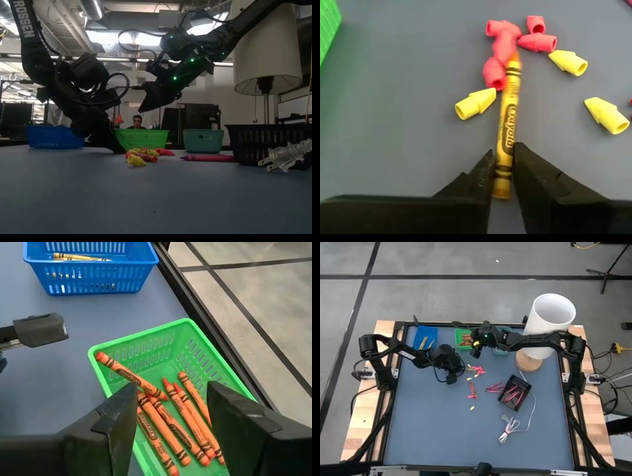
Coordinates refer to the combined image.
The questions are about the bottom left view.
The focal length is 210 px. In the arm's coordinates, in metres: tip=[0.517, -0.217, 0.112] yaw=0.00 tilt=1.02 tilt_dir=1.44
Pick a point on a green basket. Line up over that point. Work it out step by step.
Green basket: pixel (158, 359)
Where the gripper would land: (138, 448)
Error right in the picture ≈ 0.017 m
Error up in the picture ≈ 0.091 m
Picture right, in the arm's axes = (cos(yaw), sin(yaw)) = (cos(0.00), sin(0.00)) = (1.000, 0.000)
Picture up, in the arm's axes = (-sin(yaw), cos(yaw)) = (0.000, 1.000)
Move = error right · picture right + error up · picture up = 0.017 · (1.000, 0.000) + 0.091 · (0.000, 1.000) = (0.017, 0.091) m
Target = tip + move = (0.517, -0.217) + (0.017, 0.091) = (0.534, -0.126) m
Length of the move = √(0.017² + 0.091²) = 0.093 m
Lined up already (within 0.02 m)? 0.093 ≥ 0.02, so no
